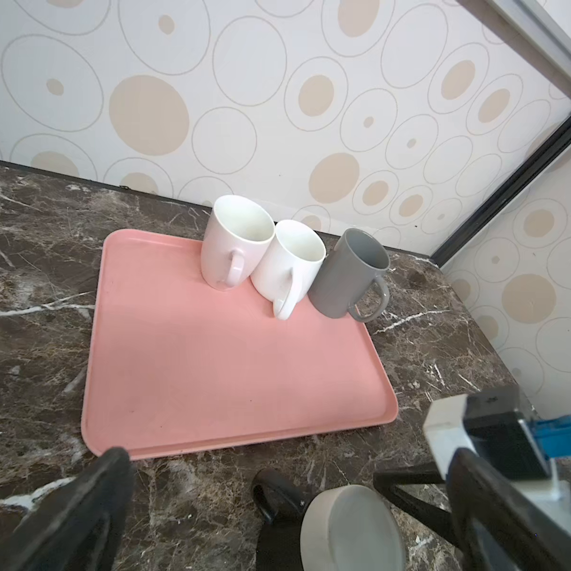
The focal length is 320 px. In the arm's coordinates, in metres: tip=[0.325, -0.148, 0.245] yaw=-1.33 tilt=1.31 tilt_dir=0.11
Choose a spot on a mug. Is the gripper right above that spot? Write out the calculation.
Mug: pixel (351, 529)
Where the gripper would land: below the picture
Offset right in the picture ≈ 0.121 m
Offset up in the picture ≈ 0.020 m
Picture right, in the arm's axes = (cos(yaw), sin(yaw)) = (cos(-1.33), sin(-1.33)) = (0.238, -0.971)
Picture up, in the arm's axes = (-sin(yaw), cos(yaw)) = (0.971, 0.238)
Move = offset right × picture right + offset up × picture up = 0.121 × (0.238, -0.971) + 0.020 × (0.971, 0.238) = (0.048, -0.113) m
Goal = tip + move = (0.325, -0.148) + (0.048, -0.113) = (0.373, -0.261) m
Length of the move = √(0.048² + (-0.113)²) = 0.123 m
Lined up (within 0.02 m)? 0.123 ≥ 0.02, so no
